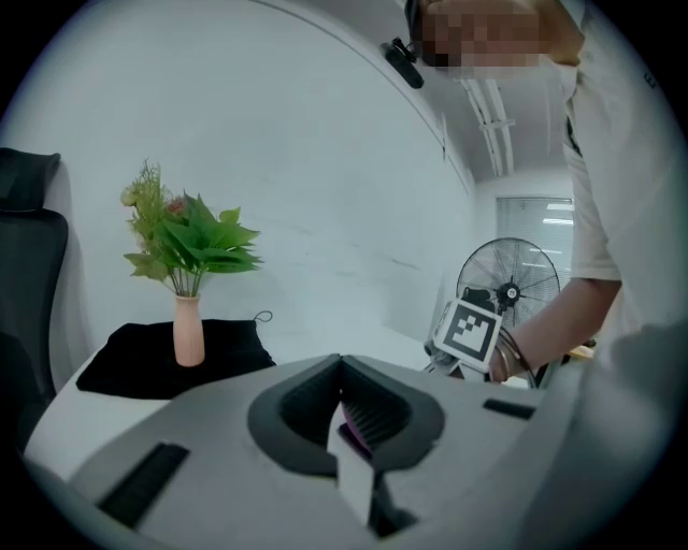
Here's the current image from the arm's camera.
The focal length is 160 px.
In this picture, how far from the camera is the surface at (x=247, y=359)?
a. 253 cm b. 116 cm c. 53 cm d. 24 cm
d. 24 cm
What's the extra depth of the surface at (x=393, y=152) beyond the surface at (x=285, y=382)?
a. 17 cm b. 32 cm c. 59 cm d. 9 cm
c. 59 cm
Which one is more in the foreground, the surface at (x=259, y=333) or the surface at (x=389, y=401)?
a. the surface at (x=259, y=333) b. the surface at (x=389, y=401)
b. the surface at (x=389, y=401)
